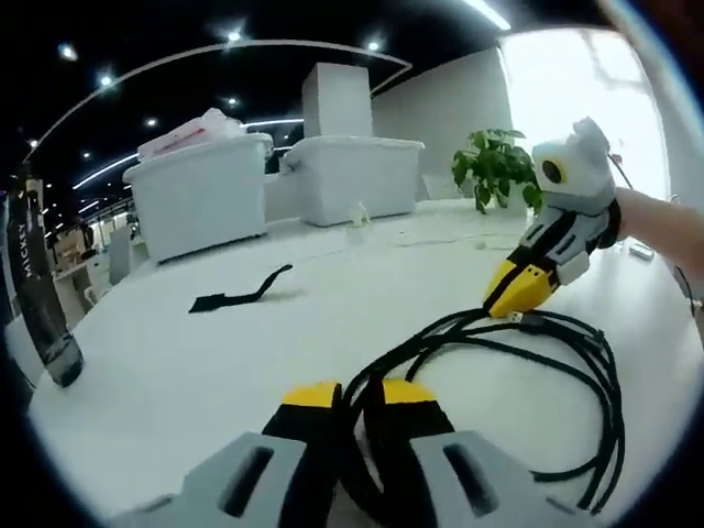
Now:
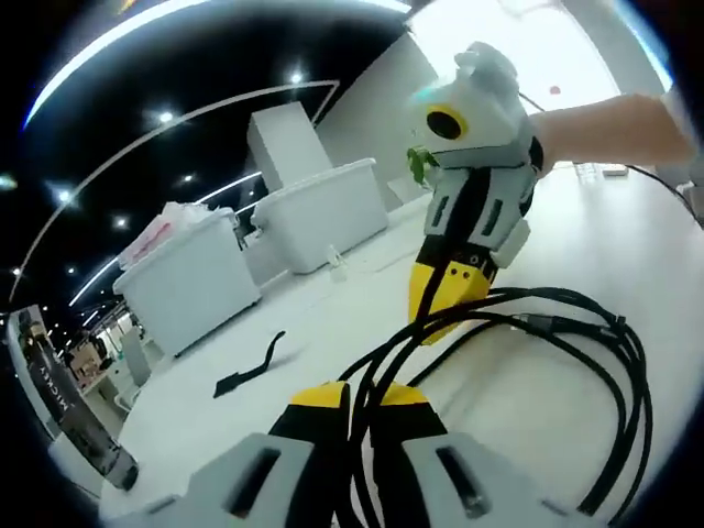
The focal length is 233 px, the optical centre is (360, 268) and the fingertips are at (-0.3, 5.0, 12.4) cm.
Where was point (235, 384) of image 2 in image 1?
[218, 305]
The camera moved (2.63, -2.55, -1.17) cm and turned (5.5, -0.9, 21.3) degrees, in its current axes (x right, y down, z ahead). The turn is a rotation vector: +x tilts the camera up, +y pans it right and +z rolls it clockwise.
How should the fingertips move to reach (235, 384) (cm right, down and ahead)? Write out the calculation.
Same point in image 1: (218, 305)
Lens distortion: too large to triangulate
Depth by eye ≈ 23.9 cm
Right of the camera ≈ -15.9 cm
Down from the camera ≈ 14.8 cm
Offset = (right, down, depth) - fingertips = (-15.9, 14.8, 23.9) - (-0.3, 5.0, 12.4) = (-15.6, 9.8, 11.5) cm
Between the fingers? no
